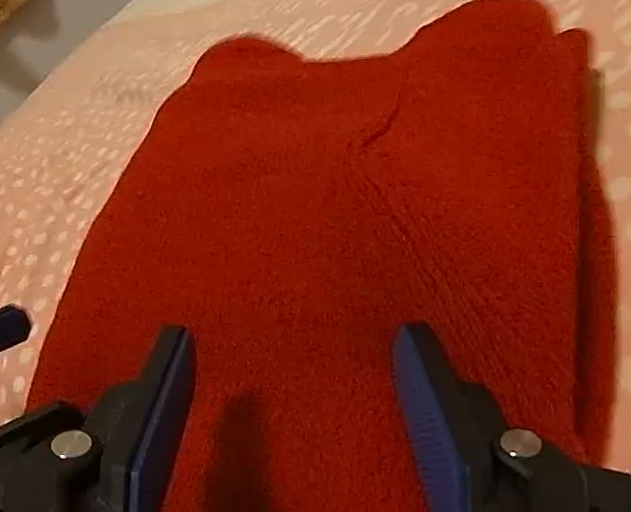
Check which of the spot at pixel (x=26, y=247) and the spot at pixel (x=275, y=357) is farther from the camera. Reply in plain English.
Between the spot at pixel (x=26, y=247) and the spot at pixel (x=275, y=357), the greater distance from the camera belongs to the spot at pixel (x=26, y=247).
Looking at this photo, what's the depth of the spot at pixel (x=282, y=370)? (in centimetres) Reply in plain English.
The camera sees the spot at pixel (x=282, y=370) at a depth of 14.6 centimetres.
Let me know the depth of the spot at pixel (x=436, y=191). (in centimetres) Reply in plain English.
The spot at pixel (x=436, y=191) lies at roughly 15.7 centimetres from the camera.
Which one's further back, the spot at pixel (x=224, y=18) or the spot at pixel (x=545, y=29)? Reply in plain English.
Comparing how far the spot at pixel (x=224, y=18) and the spot at pixel (x=545, y=29) are from the camera, the farther is the spot at pixel (x=224, y=18).
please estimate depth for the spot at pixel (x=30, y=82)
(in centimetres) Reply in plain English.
Looking through the camera, the spot at pixel (x=30, y=82) is about 148.0 centimetres away.
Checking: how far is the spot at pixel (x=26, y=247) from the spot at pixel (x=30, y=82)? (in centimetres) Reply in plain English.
Going straight from the spot at pixel (x=26, y=247) to the spot at pixel (x=30, y=82) covers 137.3 centimetres.
